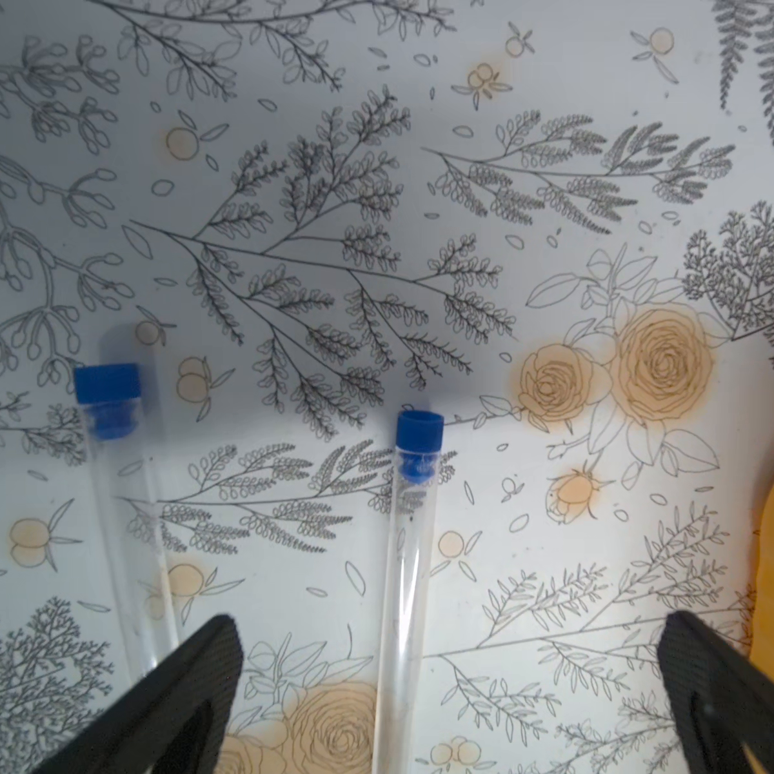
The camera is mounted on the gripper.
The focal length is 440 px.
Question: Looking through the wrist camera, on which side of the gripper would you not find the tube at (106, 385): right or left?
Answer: Right

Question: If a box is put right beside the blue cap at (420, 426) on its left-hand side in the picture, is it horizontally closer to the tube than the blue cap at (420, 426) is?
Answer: Yes

